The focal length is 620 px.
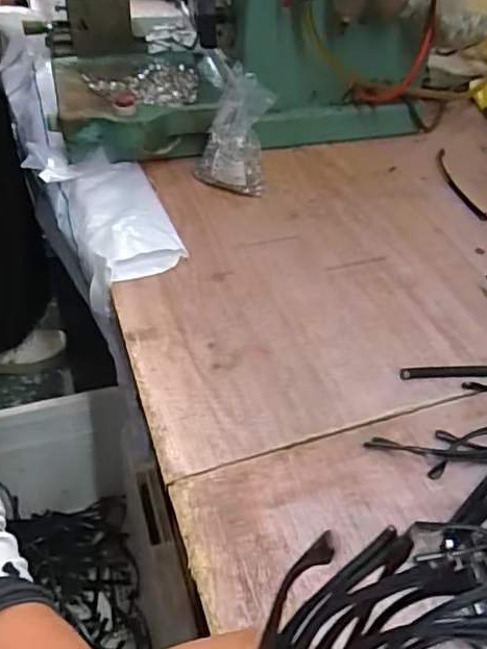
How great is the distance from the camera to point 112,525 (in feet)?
3.751

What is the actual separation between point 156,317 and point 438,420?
231 millimetres

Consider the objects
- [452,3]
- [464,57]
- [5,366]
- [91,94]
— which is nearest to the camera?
[452,3]

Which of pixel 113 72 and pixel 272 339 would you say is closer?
pixel 272 339

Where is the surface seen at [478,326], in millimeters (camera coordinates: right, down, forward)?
(200, 1, 523)

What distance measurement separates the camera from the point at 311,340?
49.9 cm

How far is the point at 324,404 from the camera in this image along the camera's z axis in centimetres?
45.4

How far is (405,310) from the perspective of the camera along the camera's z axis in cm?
53.3

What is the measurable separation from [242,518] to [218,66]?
1.691 ft

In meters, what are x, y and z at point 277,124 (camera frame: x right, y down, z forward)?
(0.040, -0.235, 0.708)

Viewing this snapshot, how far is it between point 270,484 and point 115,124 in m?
0.380

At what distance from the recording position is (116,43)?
0.724m

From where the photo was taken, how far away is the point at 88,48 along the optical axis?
28.56 inches

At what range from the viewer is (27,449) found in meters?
1.016

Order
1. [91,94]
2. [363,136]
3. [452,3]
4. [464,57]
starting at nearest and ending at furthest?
[452,3] → [91,94] → [363,136] → [464,57]

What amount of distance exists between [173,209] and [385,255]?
0.217 m

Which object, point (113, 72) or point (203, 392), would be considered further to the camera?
point (113, 72)

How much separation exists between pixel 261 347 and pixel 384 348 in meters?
0.099

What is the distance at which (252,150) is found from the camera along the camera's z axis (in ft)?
2.044

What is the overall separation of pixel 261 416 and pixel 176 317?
0.377 feet

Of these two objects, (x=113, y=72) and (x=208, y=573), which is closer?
(x=208, y=573)

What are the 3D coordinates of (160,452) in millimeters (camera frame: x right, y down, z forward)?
(-56, 86, 423)

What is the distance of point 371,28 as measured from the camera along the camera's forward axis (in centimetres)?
62.9
